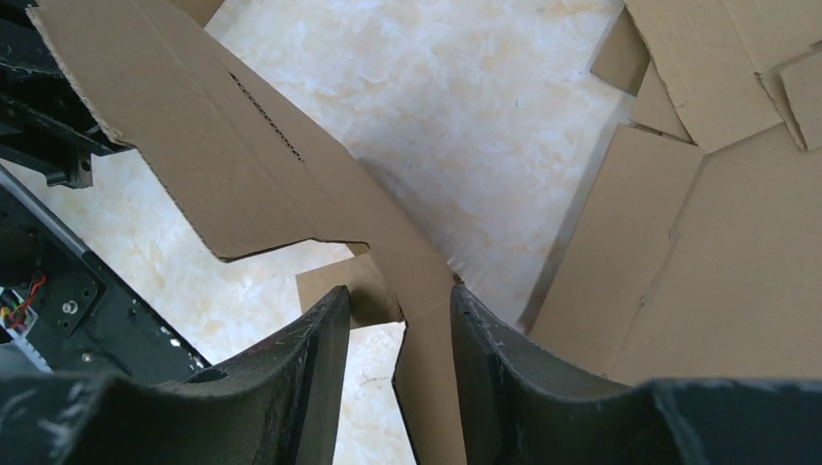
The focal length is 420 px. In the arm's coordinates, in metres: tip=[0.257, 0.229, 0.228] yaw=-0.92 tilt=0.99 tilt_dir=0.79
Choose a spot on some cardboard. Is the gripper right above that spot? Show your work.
Cardboard: at (267, 183)
Going straight down, the gripper lands at: (400, 293)
Error right in the picture ≈ -0.032 m
Error up in the picture ≈ 0.033 m
Picture right, in the arm's axes = (cos(yaw), sin(yaw)) = (cos(-0.92), sin(-0.92)) = (0.606, -0.796)
Picture up, in the arm's axes = (-sin(yaw), cos(yaw)) = (0.796, 0.606)
Move = error right × picture right + error up × picture up = -0.032 × (0.606, -0.796) + 0.033 × (0.796, 0.606) = (0.007, 0.045) m
New position = tip + move = (0.257, 0.229) + (0.007, 0.045) = (0.264, 0.274) m
Length of the move = √(0.007² + 0.045²) = 0.046 m
Lined up (within 0.02 m)? 0.046 ≥ 0.02, so no
